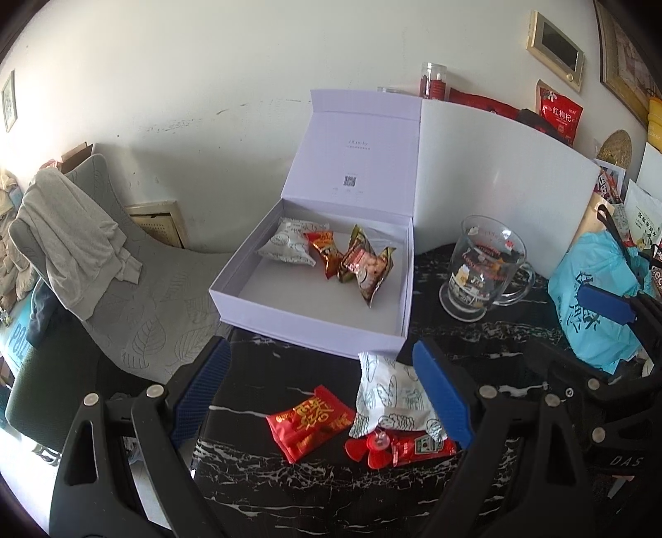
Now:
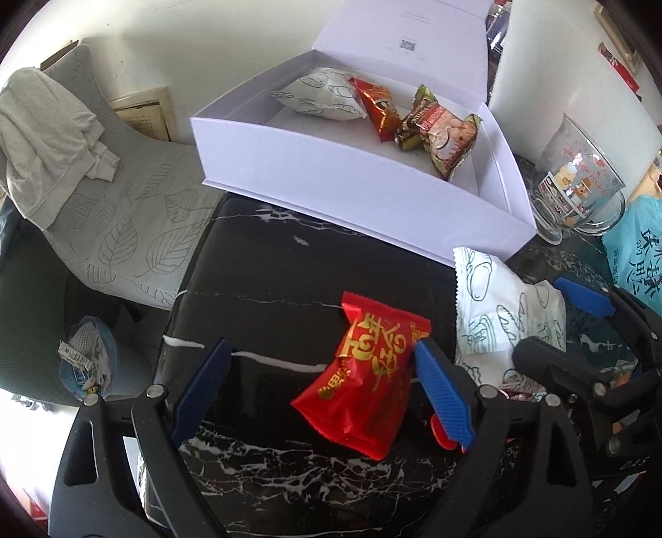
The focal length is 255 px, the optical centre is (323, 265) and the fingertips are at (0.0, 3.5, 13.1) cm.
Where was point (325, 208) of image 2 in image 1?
[288, 336]
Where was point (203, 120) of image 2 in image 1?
[216, 293]
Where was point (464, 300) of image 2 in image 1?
[364, 381]
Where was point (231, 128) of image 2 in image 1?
[232, 300]
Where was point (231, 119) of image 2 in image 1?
[231, 288]
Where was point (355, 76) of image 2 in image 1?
[308, 227]
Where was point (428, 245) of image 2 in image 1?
[349, 351]
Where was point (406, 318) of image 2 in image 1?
[329, 397]
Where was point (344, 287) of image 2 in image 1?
[301, 379]
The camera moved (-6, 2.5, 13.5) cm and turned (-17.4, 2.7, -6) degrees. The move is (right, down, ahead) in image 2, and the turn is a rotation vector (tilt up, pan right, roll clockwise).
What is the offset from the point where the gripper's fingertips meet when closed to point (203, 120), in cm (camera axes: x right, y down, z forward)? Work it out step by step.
Match in image 1: (216, 293)
Lens distortion: too large to triangulate
Depth: about 12.3 cm
Right of the camera: about -7.2 cm
Down from the camera: about -8.7 cm
From the fingertips = (right, down, depth) - fingertips = (-7.2, -8.7, 12.3) - (0.0, 3.5, 13.1) = (-7.2, -12.2, -0.8) cm
Is that point where the fingertips would close? no
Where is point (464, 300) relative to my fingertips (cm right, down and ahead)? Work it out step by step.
Match in image 1: (364, 381)
Lens distortion: too large to triangulate
Depth: about 12.4 cm
Right of the camera: about 7.8 cm
Down from the camera: about 1.9 cm
From the fingertips = (right, down, depth) - fingertips = (7.8, 1.9, 12.4) - (0.0, 3.5, 13.1) = (7.8, -1.6, -0.7) cm
Is that point where the fingertips would close? no
